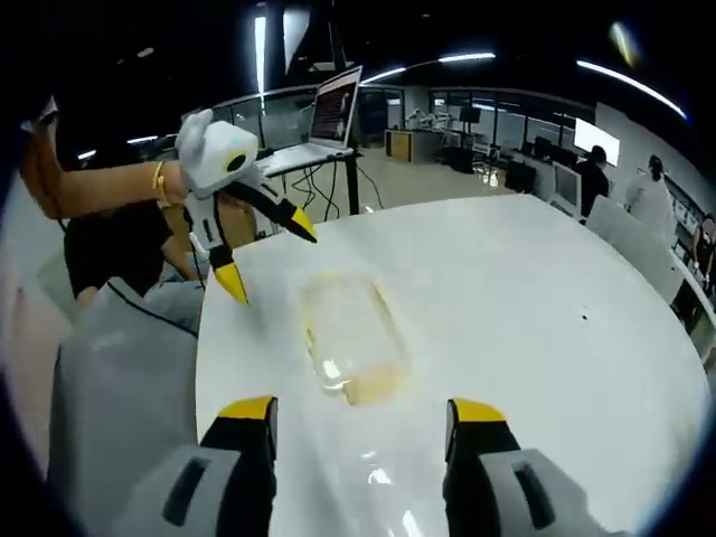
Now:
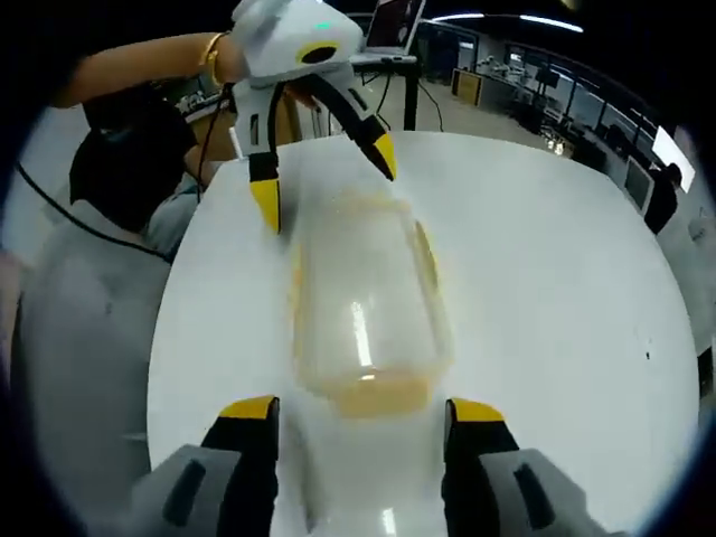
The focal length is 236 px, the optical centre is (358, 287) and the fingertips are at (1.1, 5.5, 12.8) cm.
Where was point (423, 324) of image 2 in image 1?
[391, 347]
